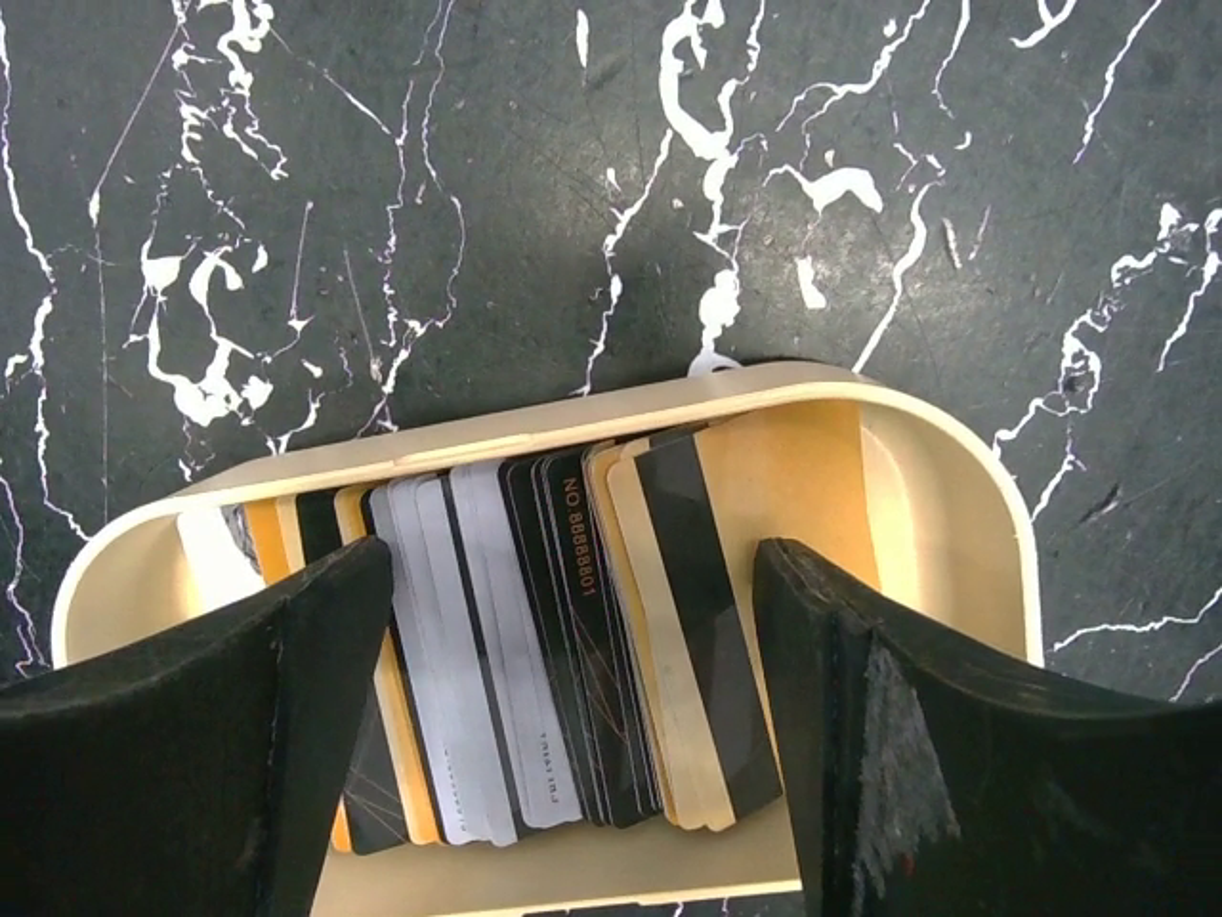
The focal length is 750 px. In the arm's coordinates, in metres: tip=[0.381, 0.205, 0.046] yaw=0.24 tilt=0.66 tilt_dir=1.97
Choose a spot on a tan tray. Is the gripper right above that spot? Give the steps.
Tan tray: pixel (951, 535)
Going straight down, the gripper lands at: (571, 550)
Error right in the image ≈ 0.079 m
Error up in the image ≈ 0.000 m
Image right, in the arm's axes = (cos(yaw), sin(yaw)) = (cos(0.24), sin(0.24)) = (0.971, 0.238)
Image up, in the arm's axes = (-sin(yaw), cos(yaw)) = (-0.238, 0.971)
Move = error right × image right + error up × image up = 0.079 × (0.971, 0.238) + 0.000 × (-0.238, 0.971) = (0.077, 0.019) m
Goal = tip + move = (0.381, 0.205) + (0.077, 0.019) = (0.458, 0.224) m
Distance to move = √(0.077² + 0.019²) = 0.079 m
Lined up (within 0.02 m)? 0.079 ≥ 0.02, so no
